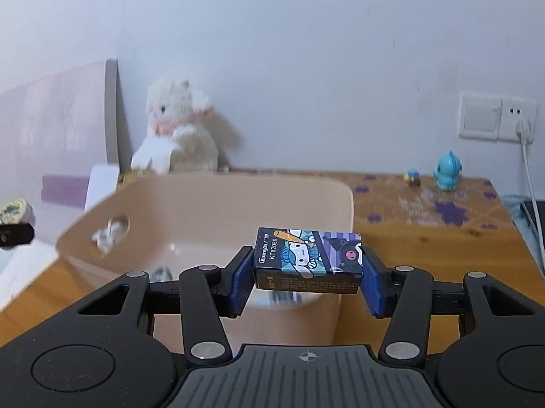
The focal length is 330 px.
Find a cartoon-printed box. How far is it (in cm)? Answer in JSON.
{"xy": [291, 260], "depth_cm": 12.7}
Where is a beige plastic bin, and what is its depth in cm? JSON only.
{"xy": [185, 220], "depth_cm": 44.2}
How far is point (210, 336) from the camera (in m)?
0.06
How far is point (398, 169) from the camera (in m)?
0.67
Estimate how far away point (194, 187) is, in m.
0.42
